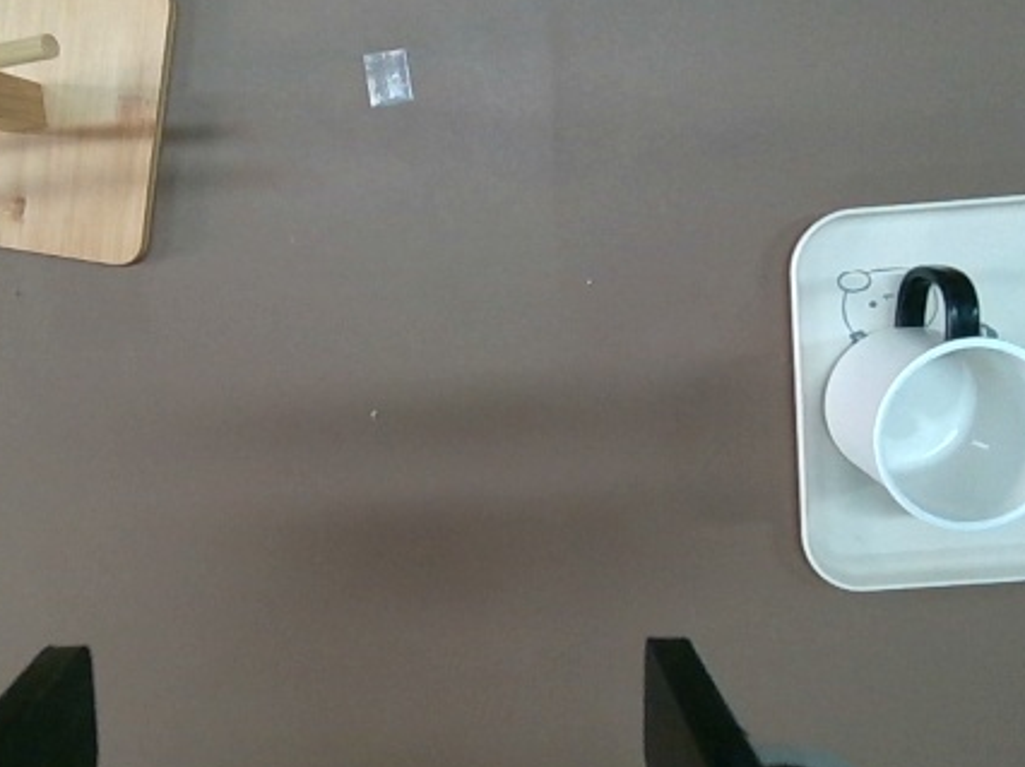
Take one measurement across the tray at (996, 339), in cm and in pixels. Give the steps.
Actual size ≈ 22.0 cm
Edge pixels: (988, 200), (1011, 579)
Size in pixels = √((1011 - 988)² + (579 - 200)²) = 380 px
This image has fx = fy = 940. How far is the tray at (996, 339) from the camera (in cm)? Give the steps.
Distance from the camera = focal length × actual size / size in pixels = 940 × 22.0 / 380 = 54.4 cm
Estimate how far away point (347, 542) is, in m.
0.553
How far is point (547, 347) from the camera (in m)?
0.537
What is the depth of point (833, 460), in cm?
53.3
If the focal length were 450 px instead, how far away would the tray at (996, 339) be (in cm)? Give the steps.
Distance from the camera = focal length × actual size / size in pixels = 450 × 22.0 / 380 = 26.1 cm
